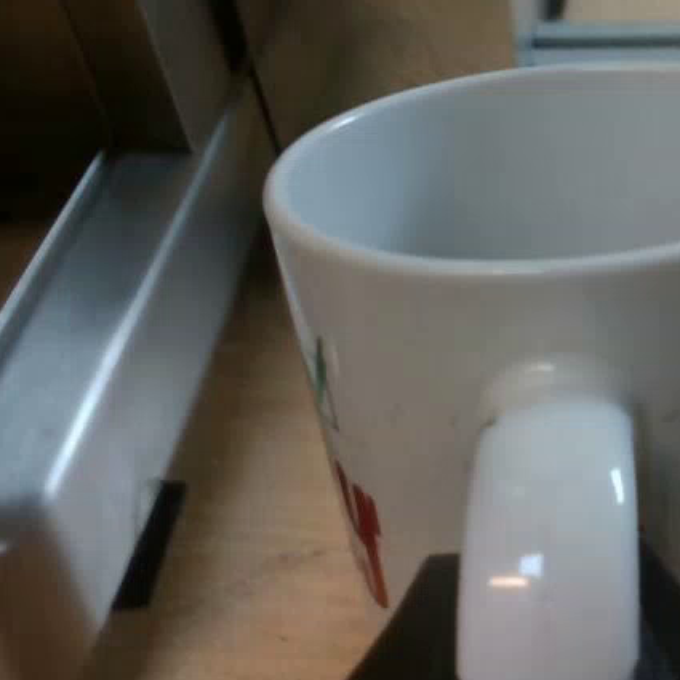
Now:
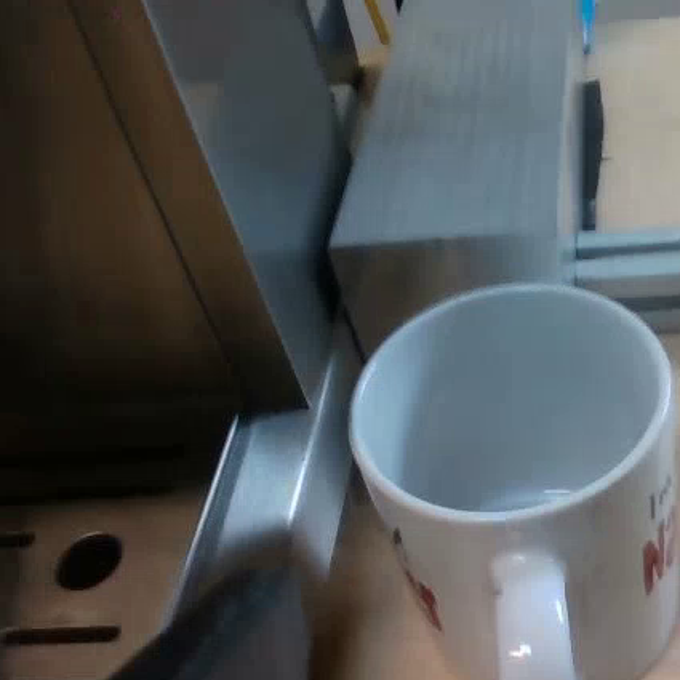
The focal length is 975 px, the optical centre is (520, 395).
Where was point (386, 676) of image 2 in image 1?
[263, 482]
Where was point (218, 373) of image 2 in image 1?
[78, 95]
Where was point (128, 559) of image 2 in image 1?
out of view
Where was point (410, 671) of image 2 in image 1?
[293, 478]
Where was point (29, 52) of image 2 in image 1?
out of view
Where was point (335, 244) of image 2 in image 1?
out of view
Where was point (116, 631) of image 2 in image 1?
out of view
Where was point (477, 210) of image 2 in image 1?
out of view
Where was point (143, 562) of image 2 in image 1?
out of view
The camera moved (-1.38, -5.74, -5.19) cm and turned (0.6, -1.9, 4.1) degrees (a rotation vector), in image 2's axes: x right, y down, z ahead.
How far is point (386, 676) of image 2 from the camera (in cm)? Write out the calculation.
Match in image 1: (263, 482)
Lens distortion: small
With the camera's turn undone = (263, 482) rotated by (-0.6, 1.9, -4.1) degrees = (304, 508)
Parallax in y = 508 - 676 = -168 px
Pixels from centre = 508 - 395 = 113 px
Depth = (focal length * move down - pixels from centre * move ahead) / parallax = (975 * (-5.74) - 113 * (-5.19)) / (-168) = (-5596.5 - (-586.47)) / (-168) = -5010.03 / (-168) = 29.8 cm
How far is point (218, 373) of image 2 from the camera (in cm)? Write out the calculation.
Match in image 1: (78, 95)
Lens distortion: small
With the camera's turn undone = (78, 95) rotated by (-0.6, 1.9, -4.1) degrees = (98, 141)
Parallax in y = 141 - 373 = -232 px
Pixels from centre = 141 - 395 = -254 px
Depth = (focal length * move down - pixels from centre * move ahead) / parallax = (975 * (-5.74) - (-254) * (-5.19)) / (-232) = (-5596.5 - 1318.26) / (-232) = -6914.76 / (-232) = 29.8 cm
